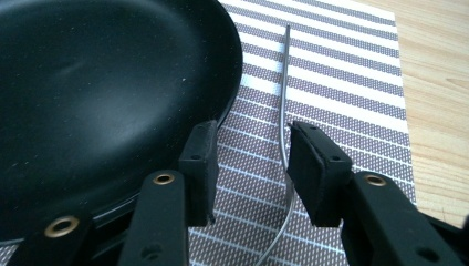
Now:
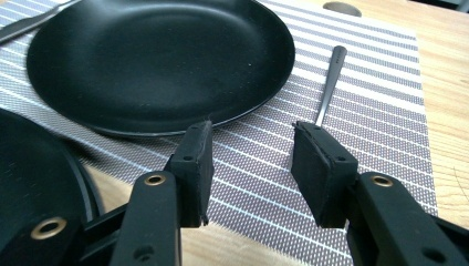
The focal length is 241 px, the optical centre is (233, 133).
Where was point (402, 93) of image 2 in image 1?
[381, 104]
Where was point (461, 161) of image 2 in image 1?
[452, 198]
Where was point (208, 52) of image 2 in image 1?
[126, 63]
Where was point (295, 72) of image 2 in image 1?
[249, 83]
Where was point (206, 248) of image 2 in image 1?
out of view
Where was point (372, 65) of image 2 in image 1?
[345, 65]
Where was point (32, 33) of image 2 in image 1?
out of view
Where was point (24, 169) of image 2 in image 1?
out of view
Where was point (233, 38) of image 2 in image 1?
[163, 37]
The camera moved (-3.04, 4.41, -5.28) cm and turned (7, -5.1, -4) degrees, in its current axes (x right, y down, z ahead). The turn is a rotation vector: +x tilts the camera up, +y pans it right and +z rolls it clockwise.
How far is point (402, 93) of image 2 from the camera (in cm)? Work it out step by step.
Match in image 1: (381, 104)
Lens distortion: small
Corrected for the turn = (381, 104) rotated by (-7, 5.1, 4) degrees = (412, 144)
Shift in y = 144 - 93 = 51 px
Pixels from centre = 144 - 133 = 11 px
Depth = (focal length * move down - pixels from centre * move ahead) / shift = (241 * 4.41 - 11 * (-5.28)) / 51 = (1062.81 - (-58.08)) / 51 = 1120.89 / 51 = 22.0 cm
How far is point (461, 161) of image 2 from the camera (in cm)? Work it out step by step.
Match in image 1: (452, 198)
Lens distortion: small
Corrected for the turn = (452, 198) rotated by (-7, 5.1, 4) degrees = (500, 257)
Shift in y = 257 - 161 = 96 px
Pixels from centre = 257 - 133 = 124 px
Depth = (focal length * move down - pixels from centre * move ahead) / shift = (241 * 4.41 - 124 * (-5.28)) / 96 = (1062.81 - (-654.72)) / 96 = 1717.53 / 96 = 17.9 cm
